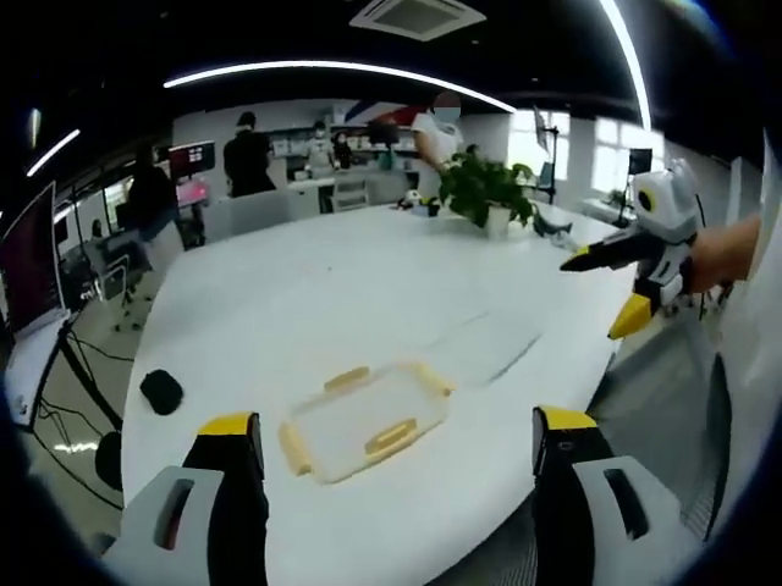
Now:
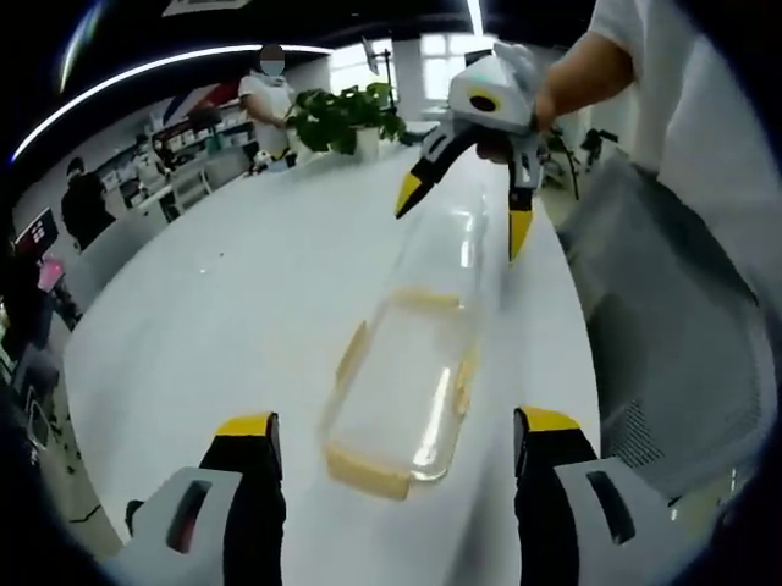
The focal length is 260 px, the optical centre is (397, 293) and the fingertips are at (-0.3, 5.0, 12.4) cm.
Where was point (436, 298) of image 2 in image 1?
[432, 381]
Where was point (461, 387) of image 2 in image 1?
[381, 442]
